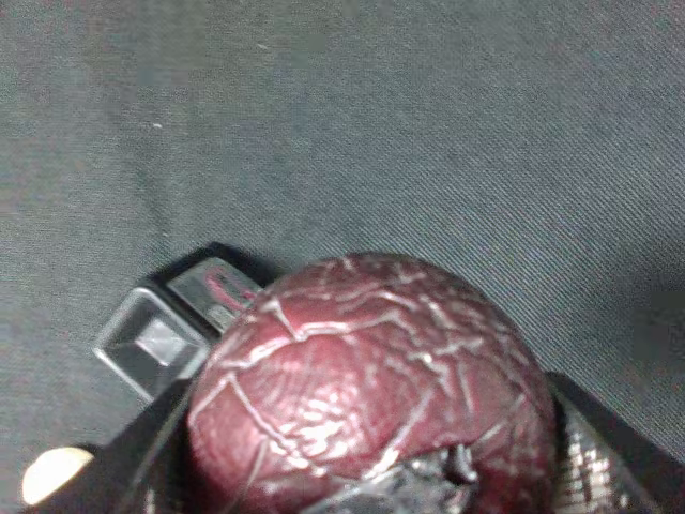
1. Locate the ridged maroon ball with one point.
(x=375, y=386)
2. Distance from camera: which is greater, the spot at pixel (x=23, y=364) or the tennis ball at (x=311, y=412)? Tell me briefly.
The camera can't see the tennis ball from here.
3. From where this photo was taken, how far away is the spot at pixel (x=72, y=295)? Tell me briefly.
The camera is 33.0 cm from the spot at pixel (x=72, y=295).
4. What's the depth of the spot at pixel (x=252, y=117) in this frame? Tell me briefly.
Somewhere near 29.9 cm.
